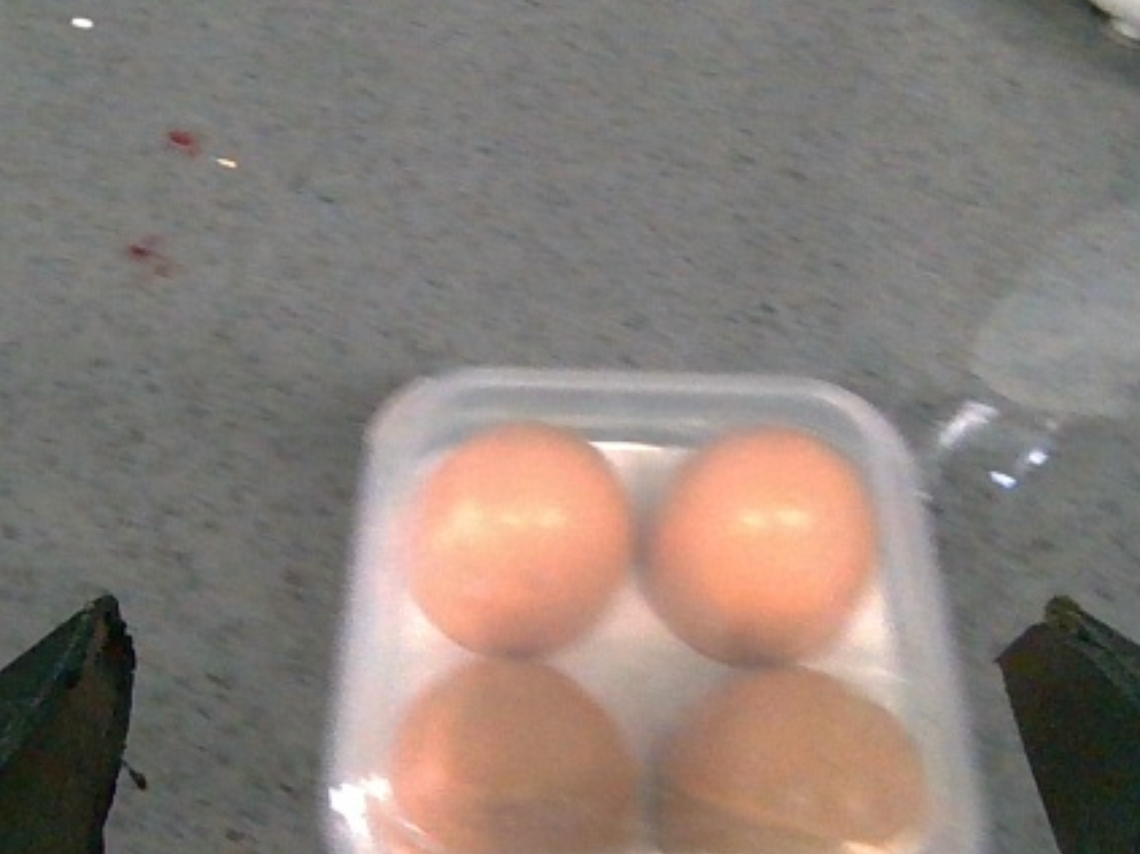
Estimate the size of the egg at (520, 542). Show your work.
True size: about 4.0 cm
Edge pixels: (520, 424), (520, 655)
Size in the image = 655 - 424 = 231 px
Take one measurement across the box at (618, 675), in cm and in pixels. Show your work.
True size: about 9.8 cm
Edge pixels: (337, 669), (957, 684)
Size in the image = sqrt((957 - 337)^2 + (684 - 669)^2) = 620 px
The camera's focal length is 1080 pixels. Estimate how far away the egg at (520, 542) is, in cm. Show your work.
Distance = focal length * true size / size in the image = 1080 * 4.0 / 231 = 18.7 cm
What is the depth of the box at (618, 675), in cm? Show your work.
Distance = focal length * true size / size in the image = 1080 * 9.8 / 620 = 17.1 cm
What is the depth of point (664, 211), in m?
0.305
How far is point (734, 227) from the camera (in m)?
0.301
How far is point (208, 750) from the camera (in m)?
0.218
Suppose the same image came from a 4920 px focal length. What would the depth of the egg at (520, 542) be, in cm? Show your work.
Distance = focal length * true size / size in the image = 4920 * 4.0 / 231 = 85.2 cm
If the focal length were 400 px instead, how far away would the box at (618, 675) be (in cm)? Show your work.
Distance = focal length * true size / size in the image = 400 * 9.8 / 620 = 6.3 cm
